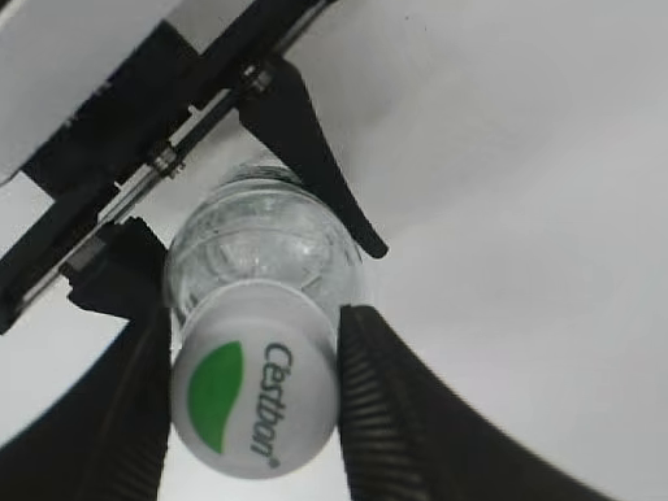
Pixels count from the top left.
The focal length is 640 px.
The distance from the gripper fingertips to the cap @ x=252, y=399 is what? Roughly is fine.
It measures 1 centimeter.
